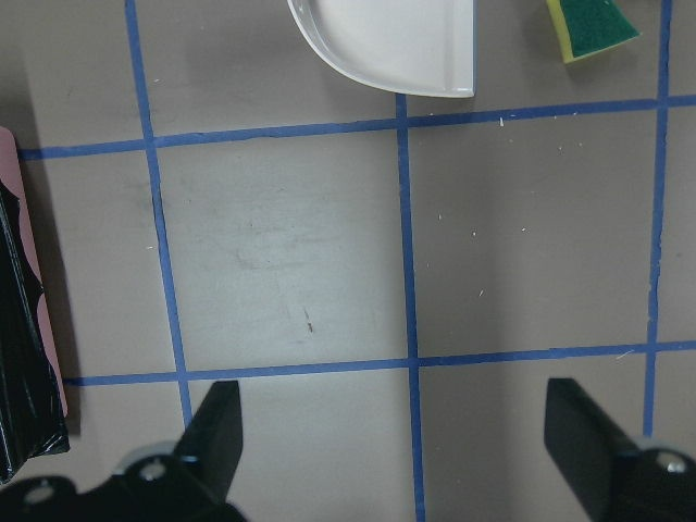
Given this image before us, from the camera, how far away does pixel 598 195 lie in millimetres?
484

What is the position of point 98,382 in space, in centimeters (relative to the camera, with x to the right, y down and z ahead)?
(-25.9, 12.2, 51.7)

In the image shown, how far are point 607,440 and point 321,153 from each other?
409 millimetres

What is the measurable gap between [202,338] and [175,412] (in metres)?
0.085

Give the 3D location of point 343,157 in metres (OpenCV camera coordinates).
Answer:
(-0.007, -0.101, 0.483)

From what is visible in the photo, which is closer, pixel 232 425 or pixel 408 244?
pixel 232 425

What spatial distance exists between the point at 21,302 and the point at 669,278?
24.01 inches

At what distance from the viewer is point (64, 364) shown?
515mm

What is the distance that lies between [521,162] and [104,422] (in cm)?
49.4

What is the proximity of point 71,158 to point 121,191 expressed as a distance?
0.057 metres

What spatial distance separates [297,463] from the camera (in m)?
0.523

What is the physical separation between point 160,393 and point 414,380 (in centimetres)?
26.0

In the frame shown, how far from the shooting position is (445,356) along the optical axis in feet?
1.659

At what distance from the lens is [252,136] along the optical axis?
18.96 inches

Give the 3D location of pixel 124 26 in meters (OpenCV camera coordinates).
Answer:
(-0.212, -0.221, 0.470)

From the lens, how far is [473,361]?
0.506 metres

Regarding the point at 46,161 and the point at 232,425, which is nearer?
the point at 232,425

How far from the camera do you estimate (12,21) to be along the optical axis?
0.471 m

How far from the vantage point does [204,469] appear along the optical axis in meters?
0.107

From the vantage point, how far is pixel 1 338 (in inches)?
17.11

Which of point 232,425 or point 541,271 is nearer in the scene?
point 232,425
